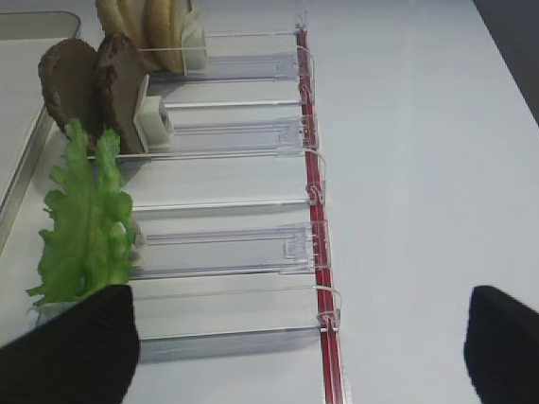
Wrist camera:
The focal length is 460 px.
* **fingertips to the red strip at <318, 234> along approach axis (cm):** 21
* **fingertip-to-lettuce at <85, 222> distance (cm):** 18
